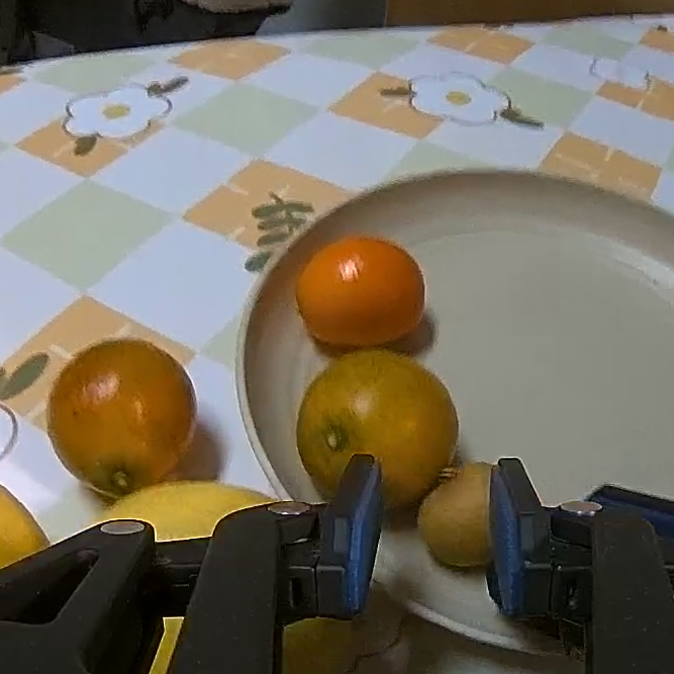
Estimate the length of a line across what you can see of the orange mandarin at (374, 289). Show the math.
Physical span: about 4.1 cm
Opposite edges: (294, 302), (423, 282)
Span in pixels = sqrt((423 - 294)^2 + (302 - 282)^2) = 131 px
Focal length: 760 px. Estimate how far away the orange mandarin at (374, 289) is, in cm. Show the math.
Distance = focal length * physical span / span in pixels = 760 * 4.1 / 131 = 23.8 cm
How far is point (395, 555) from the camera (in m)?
0.195
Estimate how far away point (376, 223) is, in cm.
27.7
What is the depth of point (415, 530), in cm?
20.3
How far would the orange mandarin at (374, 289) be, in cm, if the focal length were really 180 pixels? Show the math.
Distance = focal length * physical span / span in pixels = 180 * 4.1 / 131 = 5.6 cm
